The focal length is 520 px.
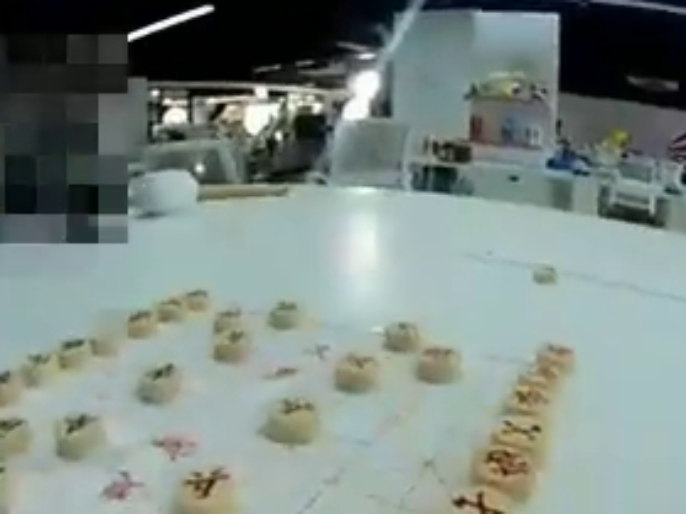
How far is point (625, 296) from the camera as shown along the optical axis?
1.499 feet

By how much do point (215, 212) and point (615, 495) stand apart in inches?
35.83

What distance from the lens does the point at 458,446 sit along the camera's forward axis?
0.712 feet

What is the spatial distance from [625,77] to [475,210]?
483.3 cm

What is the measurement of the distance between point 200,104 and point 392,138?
296.4 centimetres

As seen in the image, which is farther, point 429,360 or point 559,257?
point 559,257

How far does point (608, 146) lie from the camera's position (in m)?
4.735

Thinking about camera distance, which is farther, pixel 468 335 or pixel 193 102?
pixel 193 102

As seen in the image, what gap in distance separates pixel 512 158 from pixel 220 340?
150.92 inches

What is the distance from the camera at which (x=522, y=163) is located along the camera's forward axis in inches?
143.38

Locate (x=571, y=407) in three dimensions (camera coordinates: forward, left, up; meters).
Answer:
(0.250, -0.123, -0.076)

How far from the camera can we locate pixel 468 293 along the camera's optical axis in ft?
1.467

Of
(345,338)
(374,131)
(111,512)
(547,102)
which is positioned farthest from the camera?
(547,102)

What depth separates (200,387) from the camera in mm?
277

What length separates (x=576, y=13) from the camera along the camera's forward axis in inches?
182.35

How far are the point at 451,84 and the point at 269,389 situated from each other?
198.77 inches

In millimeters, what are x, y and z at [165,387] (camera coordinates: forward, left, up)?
(261, 96, -66)

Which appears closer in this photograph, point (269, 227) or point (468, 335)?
point (468, 335)

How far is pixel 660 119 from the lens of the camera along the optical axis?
4.534 meters

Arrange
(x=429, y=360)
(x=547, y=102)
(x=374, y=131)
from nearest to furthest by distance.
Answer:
(x=429, y=360)
(x=374, y=131)
(x=547, y=102)

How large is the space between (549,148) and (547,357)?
13.021 feet

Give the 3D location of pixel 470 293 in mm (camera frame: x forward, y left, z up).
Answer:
(447, -112, -30)

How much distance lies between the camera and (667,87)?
445.0 cm
